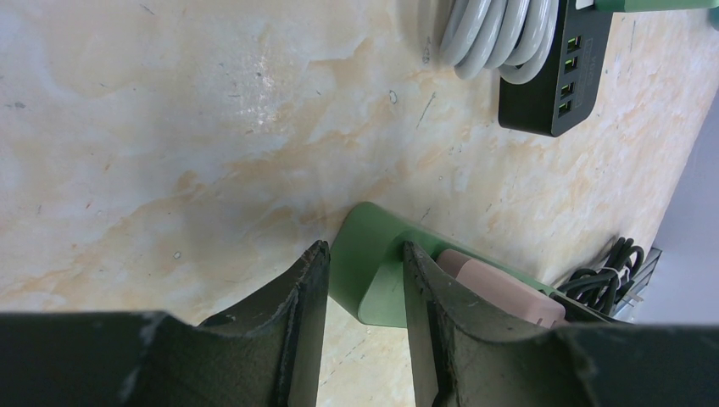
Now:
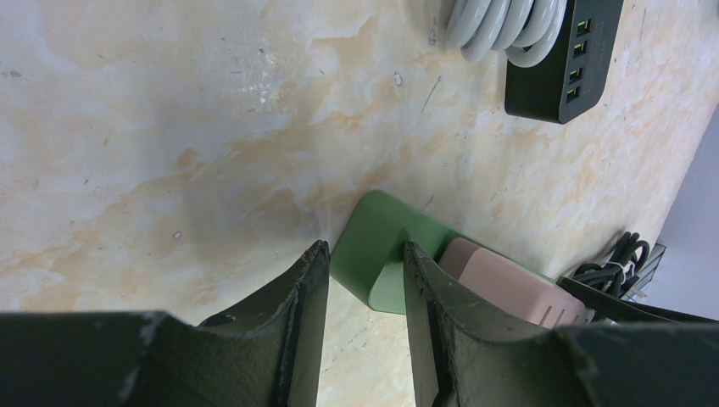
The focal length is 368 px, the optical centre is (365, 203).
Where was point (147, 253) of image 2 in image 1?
[147, 273]
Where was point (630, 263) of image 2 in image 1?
[625, 268]
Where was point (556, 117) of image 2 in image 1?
[549, 130]
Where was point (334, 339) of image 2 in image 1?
[332, 352]
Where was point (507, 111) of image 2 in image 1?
[501, 124]
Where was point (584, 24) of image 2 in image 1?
[574, 40]
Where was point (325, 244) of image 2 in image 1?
on the gripper
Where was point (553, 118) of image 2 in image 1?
[545, 131]
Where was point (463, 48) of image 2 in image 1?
[456, 67]
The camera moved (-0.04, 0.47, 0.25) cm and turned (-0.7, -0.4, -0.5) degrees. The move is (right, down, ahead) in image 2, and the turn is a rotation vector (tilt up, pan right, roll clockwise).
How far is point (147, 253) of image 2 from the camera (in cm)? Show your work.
In image 1: (147, 273)
Lens distortion: small
Corrected for the turn = (147, 273) rotated by (0.7, 0.4, 0.5) degrees = (150, 266)
Disparity in y = 266 − 253 = 13 px
Pixels from centre = 266 − 203 = 63 px
Depth = (focal length × move down − pixels from centre × move ahead) / disparity = (368 × 0.47 − 63 × 0.25) / 13 = (172.96 − 15.75) / 13 = 157.21 / 13 = 12.1 cm
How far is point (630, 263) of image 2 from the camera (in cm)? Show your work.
In image 1: (625, 268)
Lens distortion: small
Corrected for the turn = (625, 268) rotated by (0.7, 0.4, 0.5) degrees = (628, 266)
Disparity in y = 266 − 263 = 3 px, too small to triangulate
Depth by eye ≈ 42.9 cm
